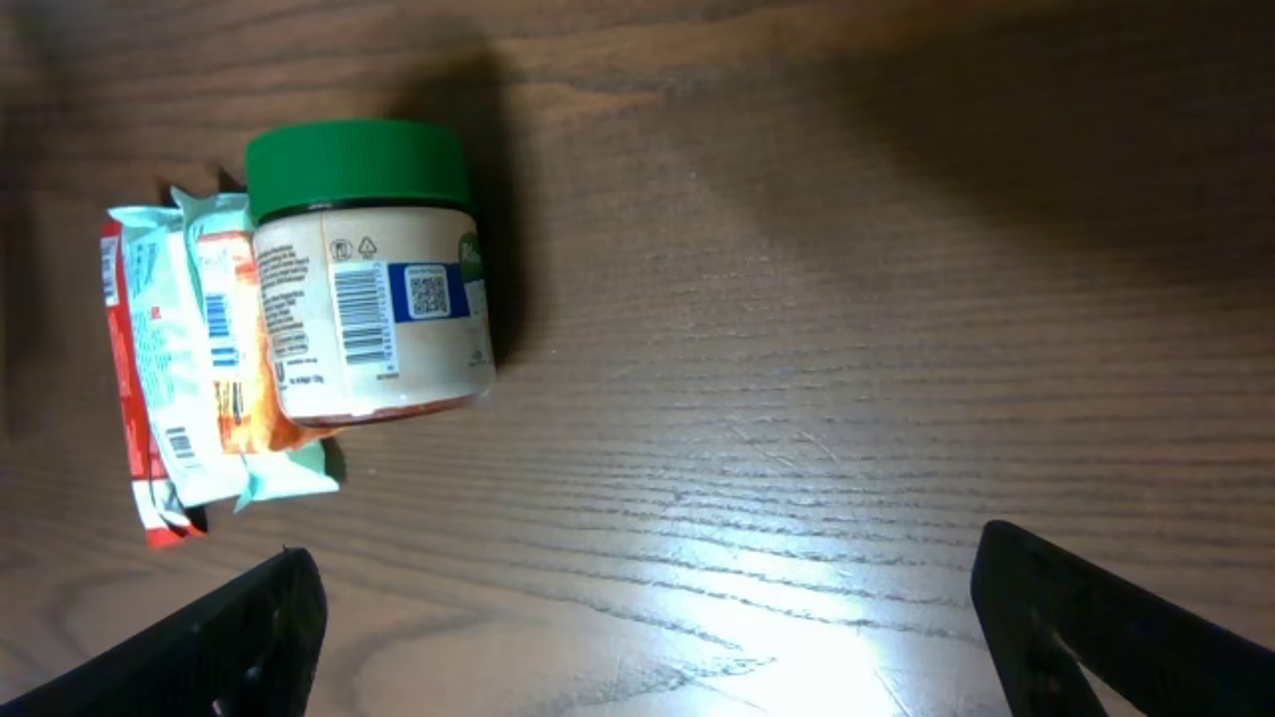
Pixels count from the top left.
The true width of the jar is 6 centimetres.
